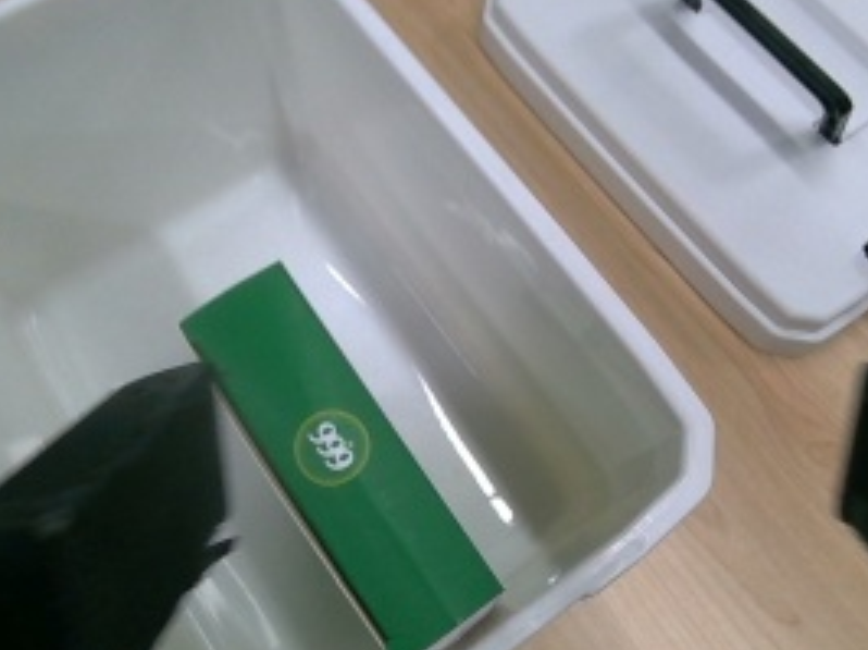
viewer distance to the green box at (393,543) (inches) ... 5.8
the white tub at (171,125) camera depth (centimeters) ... 28.2
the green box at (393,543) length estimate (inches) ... 3.5
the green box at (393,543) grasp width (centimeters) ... 2.6
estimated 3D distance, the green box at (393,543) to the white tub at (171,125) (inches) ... 8.5
